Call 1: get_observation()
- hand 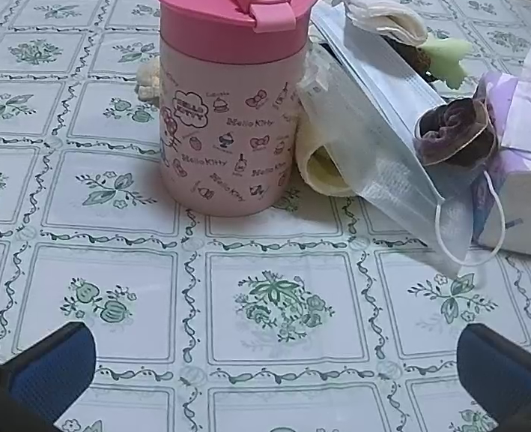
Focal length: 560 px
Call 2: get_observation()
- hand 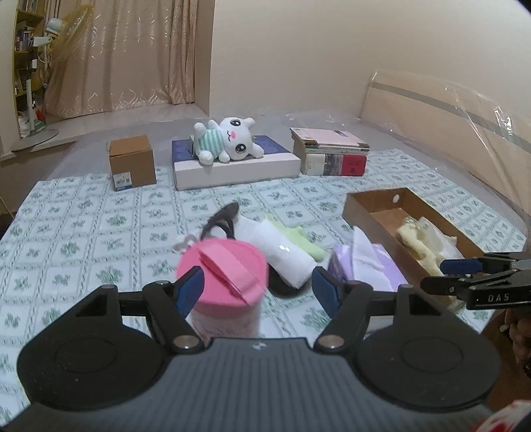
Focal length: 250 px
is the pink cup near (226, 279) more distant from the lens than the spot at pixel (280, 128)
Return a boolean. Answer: False
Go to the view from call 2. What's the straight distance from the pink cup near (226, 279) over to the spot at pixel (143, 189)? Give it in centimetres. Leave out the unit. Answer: 50.1
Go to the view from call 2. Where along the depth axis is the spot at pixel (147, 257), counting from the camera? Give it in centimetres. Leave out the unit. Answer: 40.8
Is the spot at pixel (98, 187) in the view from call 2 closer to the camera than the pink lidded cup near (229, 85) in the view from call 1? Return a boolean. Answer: False
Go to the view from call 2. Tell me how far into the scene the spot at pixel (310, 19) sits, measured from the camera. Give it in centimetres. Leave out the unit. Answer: 125.8
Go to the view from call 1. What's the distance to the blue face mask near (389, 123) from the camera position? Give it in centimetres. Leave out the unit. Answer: 33.2
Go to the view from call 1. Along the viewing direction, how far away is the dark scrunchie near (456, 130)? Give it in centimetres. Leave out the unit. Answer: 31.2
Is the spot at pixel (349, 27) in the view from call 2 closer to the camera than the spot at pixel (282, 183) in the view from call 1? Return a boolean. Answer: False
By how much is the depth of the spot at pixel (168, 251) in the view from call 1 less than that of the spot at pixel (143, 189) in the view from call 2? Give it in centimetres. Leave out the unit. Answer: 29.4
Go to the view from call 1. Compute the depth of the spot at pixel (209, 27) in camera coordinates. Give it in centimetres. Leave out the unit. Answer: 26.2
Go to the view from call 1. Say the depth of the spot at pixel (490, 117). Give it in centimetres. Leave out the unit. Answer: 34.9
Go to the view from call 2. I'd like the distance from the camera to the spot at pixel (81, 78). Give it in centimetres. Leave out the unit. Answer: 145.2
